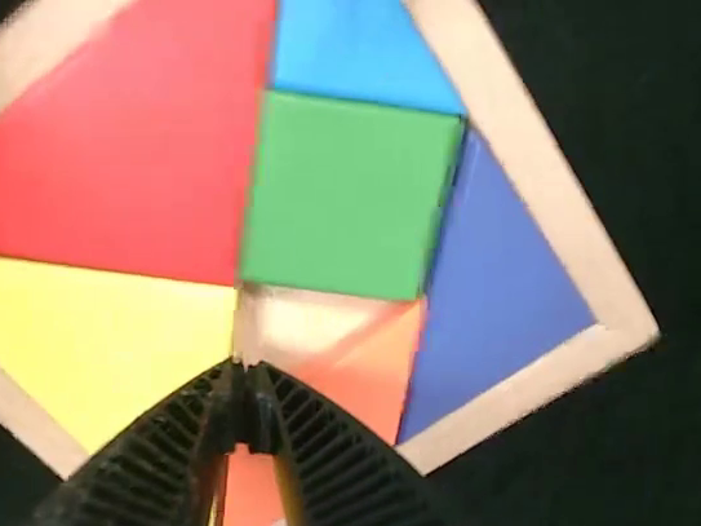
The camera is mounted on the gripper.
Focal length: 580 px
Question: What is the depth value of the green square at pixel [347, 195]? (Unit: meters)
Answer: 0.114 meters

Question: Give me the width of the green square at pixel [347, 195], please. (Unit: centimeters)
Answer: 3.7 centimeters

